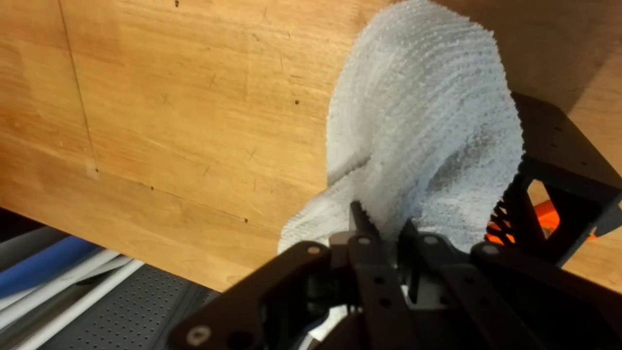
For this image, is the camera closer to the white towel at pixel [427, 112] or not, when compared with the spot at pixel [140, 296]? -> Yes
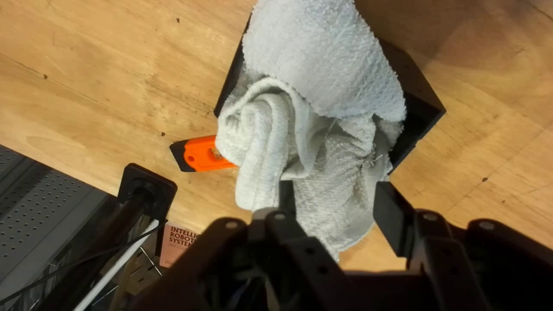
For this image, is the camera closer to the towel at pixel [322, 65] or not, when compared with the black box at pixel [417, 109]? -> Yes
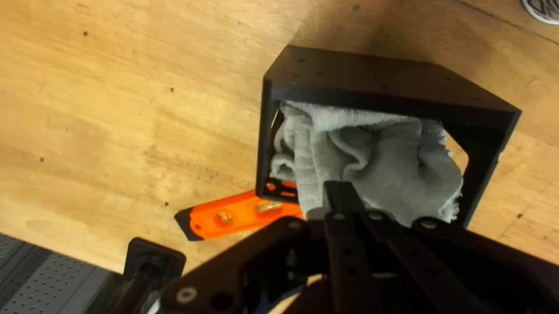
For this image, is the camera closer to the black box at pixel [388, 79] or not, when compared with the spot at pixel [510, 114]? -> No
